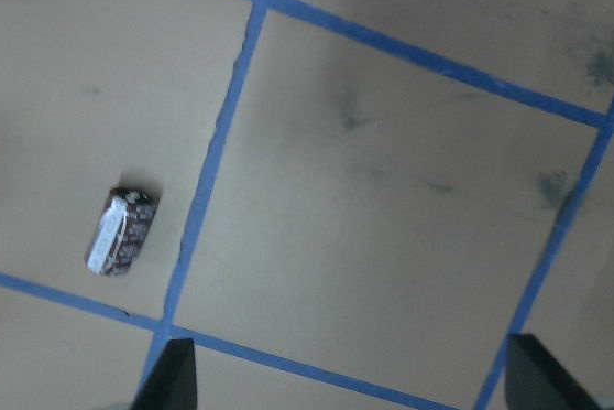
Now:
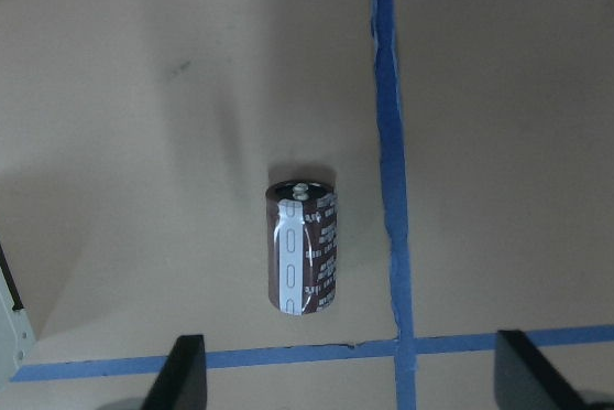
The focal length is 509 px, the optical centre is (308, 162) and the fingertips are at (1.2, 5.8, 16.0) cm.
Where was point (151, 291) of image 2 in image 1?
[7, 222]
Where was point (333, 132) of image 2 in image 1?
[171, 169]
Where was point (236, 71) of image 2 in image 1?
[126, 107]
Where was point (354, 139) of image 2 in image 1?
[182, 179]
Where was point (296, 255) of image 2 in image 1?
[111, 235]
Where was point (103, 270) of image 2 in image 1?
out of view
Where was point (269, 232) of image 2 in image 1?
[101, 213]
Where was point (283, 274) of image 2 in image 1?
[98, 244]
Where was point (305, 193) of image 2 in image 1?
[134, 198]
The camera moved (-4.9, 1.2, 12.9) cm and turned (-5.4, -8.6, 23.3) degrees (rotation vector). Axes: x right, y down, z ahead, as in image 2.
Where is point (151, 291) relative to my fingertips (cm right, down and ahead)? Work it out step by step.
Match in image 1: (7, 222)
Lens distortion: small
Corrected for the turn = (7, 222) rotated by (5.4, 8.6, -23.3) degrees = (138, 263)
Disparity in y = 263 - 291 = -28 px
Pixels from centre = 263 - 162 = 101 px
Depth = (focal length * move down - pixels from centre * move ahead) / disparity = (509 * 1.2 - 101 * 12.9) / (-28) = (610.8 - 1302.9) / (-28) = -692.1 / (-28) = 24.7 cm
Right of the camera = (x - centre x) * depth / focal length = (151 - 308) * 24.7 / 509 = -7.6 cm
Down from the camera = (y - centre y) * depth / focal length = (291 - 162) * 24.7 / 509 = 6.3 cm
From the fingertips = (right, down, depth) - fingertips = (-7.6, 6.3, 24.7) - (1.2, 5.8, 16.0) = (-8.8, 0.5, 8.7) cm
Between the fingers? no
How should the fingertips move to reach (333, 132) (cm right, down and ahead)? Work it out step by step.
Match in image 1: (171, 169)
Lens distortion: small
Corrected for the turn = (171, 169) rotated by (5.4, 8.6, -23.3) degrees = (252, 160)
Disparity in x = 252 - 333 = -81 px
Pixels from centre = 252 - 308 = -56 px
Depth = (focal length * move right - pixels from centre * move ahead) / disparity = (509 * (-4.9) - (-56) * 12.9) / (-81) = (-2494.1 - (-722.4)) / (-81) = -1771.7 / (-81) = 21.9 cm
Right of the camera = (x - centre x) * depth / focal length = (333 - 308) * 21.9 / 509 = 1.1 cm
Down from the camera = (y - centre y) * depth / focal length = (132 - 162) * 21.9 / 509 = -1.3 cm
From the fingertips = (right, down, depth) - fingertips = (1.1, -1.3, 21.9) - (1.2, 5.8, 16.0) = (-0.1, -7.1, 5.9) cm
Between the fingers? no
